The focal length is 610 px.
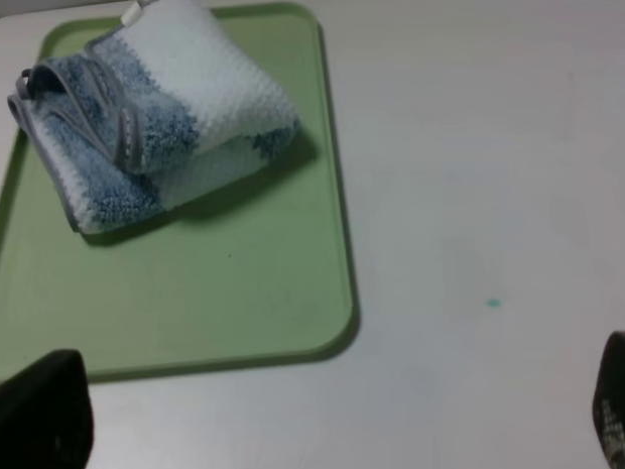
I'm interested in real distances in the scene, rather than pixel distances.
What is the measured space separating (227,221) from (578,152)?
0.279 m

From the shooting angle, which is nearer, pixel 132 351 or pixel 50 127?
pixel 132 351

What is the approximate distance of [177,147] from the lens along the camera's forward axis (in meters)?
0.416

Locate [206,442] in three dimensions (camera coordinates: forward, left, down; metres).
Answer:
(0.363, 0.063, 0.123)

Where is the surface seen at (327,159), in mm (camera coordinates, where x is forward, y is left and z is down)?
(485, -12, -59)

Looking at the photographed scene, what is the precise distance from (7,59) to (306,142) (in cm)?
30.2

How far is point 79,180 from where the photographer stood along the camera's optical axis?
17.39 inches

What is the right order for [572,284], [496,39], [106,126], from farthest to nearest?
1. [496,39]
2. [106,126]
3. [572,284]

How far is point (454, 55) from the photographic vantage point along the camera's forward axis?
55.4 cm

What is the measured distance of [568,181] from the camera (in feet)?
1.530

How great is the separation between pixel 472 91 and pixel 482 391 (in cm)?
27.0

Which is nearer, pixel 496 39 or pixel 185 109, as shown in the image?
pixel 185 109

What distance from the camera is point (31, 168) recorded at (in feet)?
1.619

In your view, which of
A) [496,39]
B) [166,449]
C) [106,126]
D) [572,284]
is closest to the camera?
[166,449]

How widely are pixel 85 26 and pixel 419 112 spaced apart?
0.333 m

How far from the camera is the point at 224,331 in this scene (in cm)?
40.2

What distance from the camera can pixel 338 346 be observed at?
395mm

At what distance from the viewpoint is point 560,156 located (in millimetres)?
481

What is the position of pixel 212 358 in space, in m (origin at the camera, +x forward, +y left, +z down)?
(0.391, 0.064, 0.079)

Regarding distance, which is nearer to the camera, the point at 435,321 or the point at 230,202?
the point at 435,321

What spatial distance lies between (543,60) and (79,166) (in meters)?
0.403

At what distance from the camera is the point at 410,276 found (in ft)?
1.386

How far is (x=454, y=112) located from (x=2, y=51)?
1.379ft
